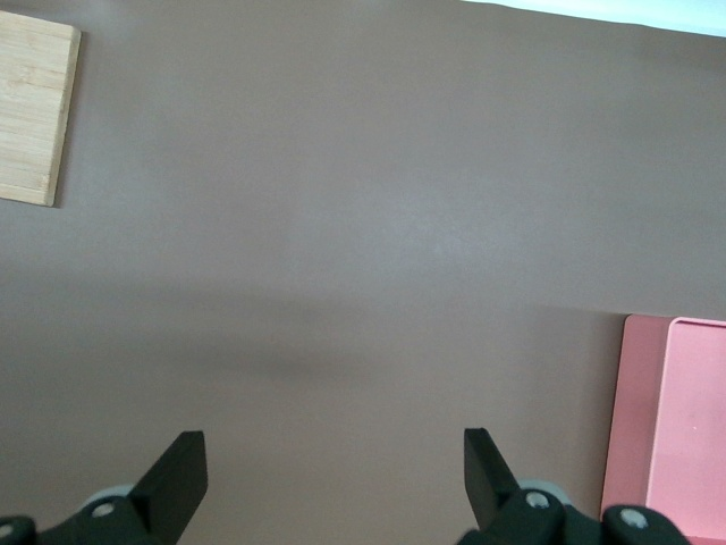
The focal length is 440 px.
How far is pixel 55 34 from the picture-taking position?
57.2 centimetres

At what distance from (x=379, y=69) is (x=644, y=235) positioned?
42.7cm

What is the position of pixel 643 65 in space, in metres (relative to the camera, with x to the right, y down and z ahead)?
(0.377, -0.283, 0.589)

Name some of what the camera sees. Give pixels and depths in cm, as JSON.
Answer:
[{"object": "bin", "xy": [681, 421], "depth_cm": 60.1}]

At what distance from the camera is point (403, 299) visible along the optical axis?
1.964 feet

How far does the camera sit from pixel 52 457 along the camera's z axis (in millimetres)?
602

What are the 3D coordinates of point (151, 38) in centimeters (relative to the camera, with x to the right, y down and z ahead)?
(-28.9, -31.9, 58.6)

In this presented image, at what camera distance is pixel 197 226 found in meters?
0.594

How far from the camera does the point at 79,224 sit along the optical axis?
0.593 metres

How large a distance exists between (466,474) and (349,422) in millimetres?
484

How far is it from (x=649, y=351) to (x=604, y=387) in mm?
95

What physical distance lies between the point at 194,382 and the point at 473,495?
0.544 metres

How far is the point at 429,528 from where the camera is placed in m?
0.608

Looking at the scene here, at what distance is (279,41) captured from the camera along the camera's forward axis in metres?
0.587

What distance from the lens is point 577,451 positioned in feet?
1.986
